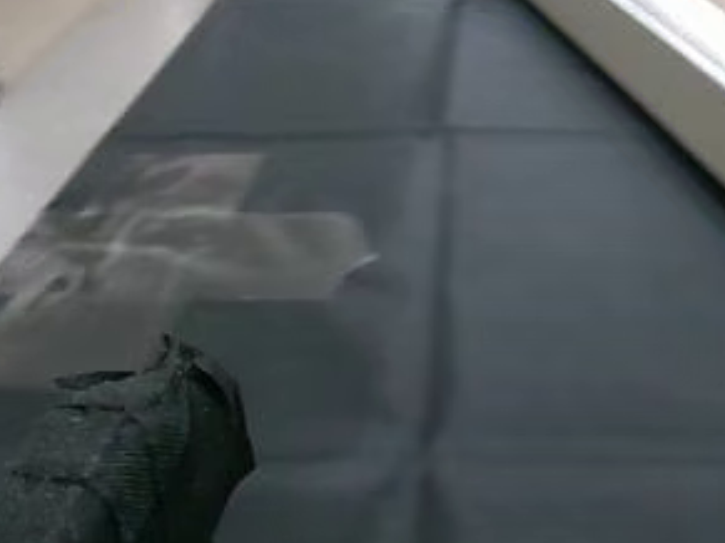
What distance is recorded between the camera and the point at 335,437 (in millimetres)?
254

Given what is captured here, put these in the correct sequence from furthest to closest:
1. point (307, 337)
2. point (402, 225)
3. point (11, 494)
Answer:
point (402, 225) → point (307, 337) → point (11, 494)

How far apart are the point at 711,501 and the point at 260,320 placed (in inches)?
5.50

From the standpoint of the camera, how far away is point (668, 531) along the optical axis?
0.705 feet

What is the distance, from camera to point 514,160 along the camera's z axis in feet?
1.253

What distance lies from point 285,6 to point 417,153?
21.3 cm

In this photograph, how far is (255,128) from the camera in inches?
16.72

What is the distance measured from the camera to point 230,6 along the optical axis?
57.9 cm

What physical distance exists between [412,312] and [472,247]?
0.134 ft

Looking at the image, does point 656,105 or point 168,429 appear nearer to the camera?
point 168,429

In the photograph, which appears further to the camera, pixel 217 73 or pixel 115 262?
pixel 217 73

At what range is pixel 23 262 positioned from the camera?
1.120 ft

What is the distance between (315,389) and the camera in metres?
0.271

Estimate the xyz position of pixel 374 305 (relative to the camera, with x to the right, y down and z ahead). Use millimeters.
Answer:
(4, 10, 304)

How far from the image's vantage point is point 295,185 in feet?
1.233

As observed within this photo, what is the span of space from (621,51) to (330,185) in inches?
6.03

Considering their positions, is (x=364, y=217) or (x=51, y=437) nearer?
(x=51, y=437)

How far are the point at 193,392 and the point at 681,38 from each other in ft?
1.152

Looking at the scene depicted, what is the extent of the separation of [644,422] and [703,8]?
0.764ft

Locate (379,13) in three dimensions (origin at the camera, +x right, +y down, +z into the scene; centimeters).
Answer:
(1.0, -13.7, 55.0)

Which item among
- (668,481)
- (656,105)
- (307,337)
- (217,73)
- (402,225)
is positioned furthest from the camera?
(217,73)

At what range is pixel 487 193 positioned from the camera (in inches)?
14.21

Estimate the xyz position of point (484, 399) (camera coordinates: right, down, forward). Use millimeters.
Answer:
(32, 34, 261)
